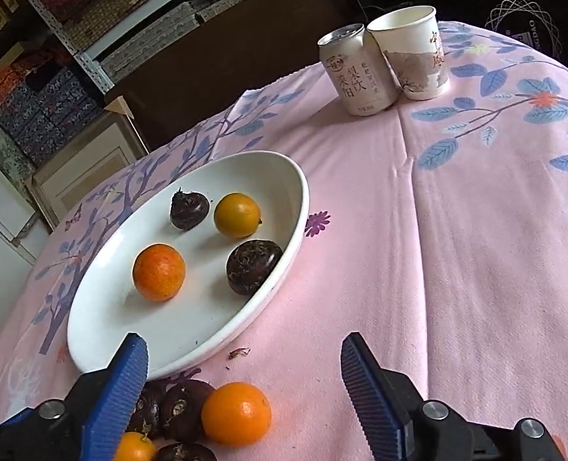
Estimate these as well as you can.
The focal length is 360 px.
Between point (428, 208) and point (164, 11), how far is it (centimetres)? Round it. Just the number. 121
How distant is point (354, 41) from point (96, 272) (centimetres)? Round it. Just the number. 36
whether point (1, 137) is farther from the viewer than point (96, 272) yes
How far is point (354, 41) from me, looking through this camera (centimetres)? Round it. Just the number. 31
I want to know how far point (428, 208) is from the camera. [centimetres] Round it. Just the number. 23
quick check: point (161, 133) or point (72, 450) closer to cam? point (72, 450)
